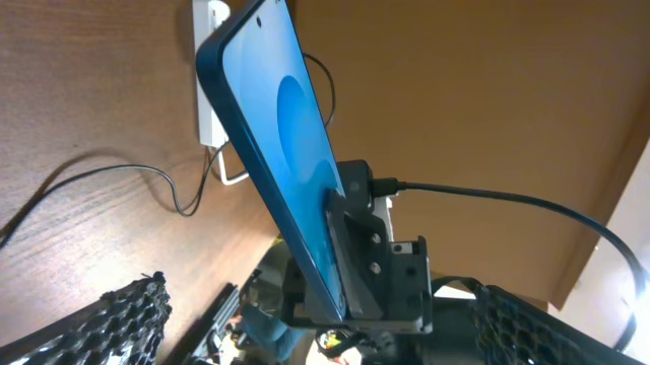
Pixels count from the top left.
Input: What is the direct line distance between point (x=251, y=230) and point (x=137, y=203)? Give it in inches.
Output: approx. 15.0 inches
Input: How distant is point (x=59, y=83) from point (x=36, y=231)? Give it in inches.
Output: approx. 5.3 inches
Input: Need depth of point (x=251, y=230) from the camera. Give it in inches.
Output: approx. 30.5 inches
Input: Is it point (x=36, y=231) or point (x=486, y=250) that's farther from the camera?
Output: point (x=486, y=250)
